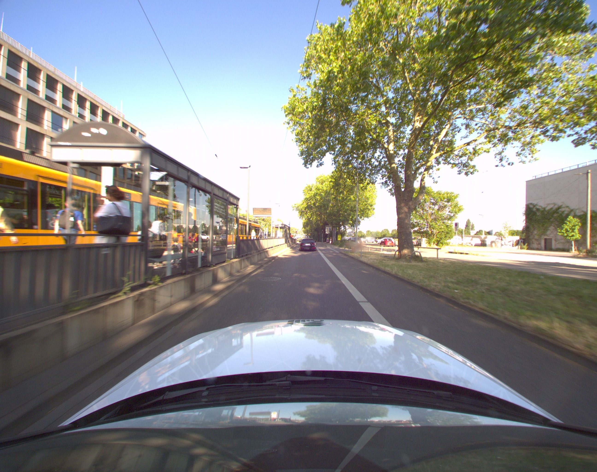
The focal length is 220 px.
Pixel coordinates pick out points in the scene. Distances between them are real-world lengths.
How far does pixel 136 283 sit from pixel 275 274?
5680 millimetres

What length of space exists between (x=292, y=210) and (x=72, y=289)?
5551 centimetres

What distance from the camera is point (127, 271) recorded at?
3.60 meters

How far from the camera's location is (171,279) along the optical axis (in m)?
4.75

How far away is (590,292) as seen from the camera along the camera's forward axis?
16.6 feet

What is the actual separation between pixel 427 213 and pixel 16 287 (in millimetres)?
39045

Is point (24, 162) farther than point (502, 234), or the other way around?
point (502, 234)

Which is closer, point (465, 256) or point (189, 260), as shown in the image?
point (189, 260)

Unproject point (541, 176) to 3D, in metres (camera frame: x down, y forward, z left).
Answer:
(-11.41, 44.62, -47.79)

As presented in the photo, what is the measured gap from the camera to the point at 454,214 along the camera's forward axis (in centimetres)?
3132

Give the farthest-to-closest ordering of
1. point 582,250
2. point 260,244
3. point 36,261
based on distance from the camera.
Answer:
1. point 582,250
2. point 260,244
3. point 36,261

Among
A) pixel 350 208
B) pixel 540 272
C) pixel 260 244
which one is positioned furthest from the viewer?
pixel 350 208

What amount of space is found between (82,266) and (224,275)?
15.8 ft

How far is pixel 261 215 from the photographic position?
19732 millimetres

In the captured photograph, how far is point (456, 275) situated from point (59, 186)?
43.4ft

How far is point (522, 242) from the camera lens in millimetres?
38283

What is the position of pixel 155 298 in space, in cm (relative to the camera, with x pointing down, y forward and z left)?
(115, 409, 270)

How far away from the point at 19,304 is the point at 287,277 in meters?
6.46

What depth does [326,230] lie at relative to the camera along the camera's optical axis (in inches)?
2178

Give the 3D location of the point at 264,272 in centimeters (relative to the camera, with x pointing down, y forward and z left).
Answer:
(159, 951, 163)

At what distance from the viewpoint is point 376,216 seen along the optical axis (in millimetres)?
54894

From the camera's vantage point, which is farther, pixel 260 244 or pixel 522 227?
pixel 522 227

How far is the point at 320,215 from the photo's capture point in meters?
60.3
